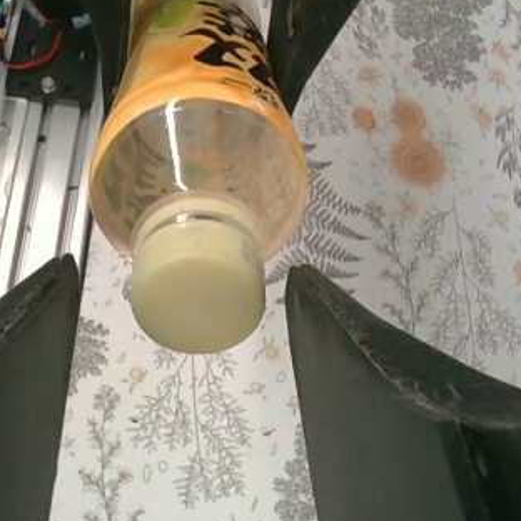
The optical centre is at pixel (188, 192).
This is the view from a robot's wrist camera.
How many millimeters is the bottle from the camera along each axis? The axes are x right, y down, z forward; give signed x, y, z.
(2, -1, 163)
